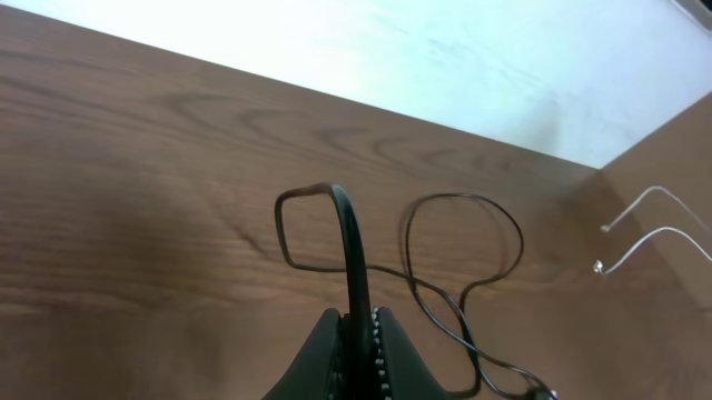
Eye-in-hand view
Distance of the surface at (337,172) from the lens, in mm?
499mm
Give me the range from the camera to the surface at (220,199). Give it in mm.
387mm
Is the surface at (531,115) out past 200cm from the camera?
No
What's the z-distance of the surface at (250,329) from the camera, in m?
0.326m
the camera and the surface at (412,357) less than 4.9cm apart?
No
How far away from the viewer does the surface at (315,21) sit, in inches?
19.3in
